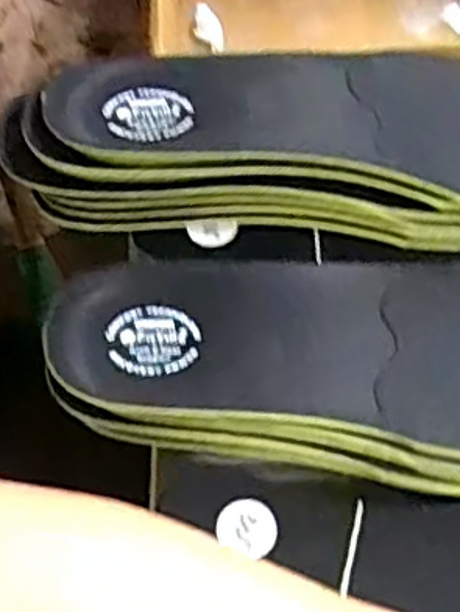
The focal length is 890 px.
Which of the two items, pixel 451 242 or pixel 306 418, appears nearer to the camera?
pixel 306 418

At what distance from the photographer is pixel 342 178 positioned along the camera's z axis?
41.7 centimetres

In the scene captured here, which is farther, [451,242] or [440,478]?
[451,242]

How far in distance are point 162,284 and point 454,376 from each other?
143mm

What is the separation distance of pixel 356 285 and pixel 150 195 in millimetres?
110

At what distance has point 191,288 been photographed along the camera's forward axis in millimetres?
416

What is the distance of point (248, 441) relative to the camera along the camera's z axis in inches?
16.03

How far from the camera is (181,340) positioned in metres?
0.415

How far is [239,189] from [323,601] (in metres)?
0.215

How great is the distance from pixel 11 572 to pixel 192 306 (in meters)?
0.185

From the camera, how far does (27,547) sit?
10.10 inches

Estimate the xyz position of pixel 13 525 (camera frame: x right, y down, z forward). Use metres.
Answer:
(-0.062, 0.063, 0.261)

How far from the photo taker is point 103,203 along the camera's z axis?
447 millimetres

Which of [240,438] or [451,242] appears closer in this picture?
[240,438]

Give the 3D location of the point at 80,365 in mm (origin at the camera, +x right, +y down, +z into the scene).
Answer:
(-66, 26, 402)

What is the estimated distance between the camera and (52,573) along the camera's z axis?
0.836 ft

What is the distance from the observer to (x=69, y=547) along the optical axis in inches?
10.28

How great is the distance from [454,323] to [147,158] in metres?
0.164

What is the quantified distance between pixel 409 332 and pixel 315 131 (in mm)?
106

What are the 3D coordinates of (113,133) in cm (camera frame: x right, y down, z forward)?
(-5.6, -8.3, 42.8)

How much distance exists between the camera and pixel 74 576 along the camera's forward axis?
0.256 meters
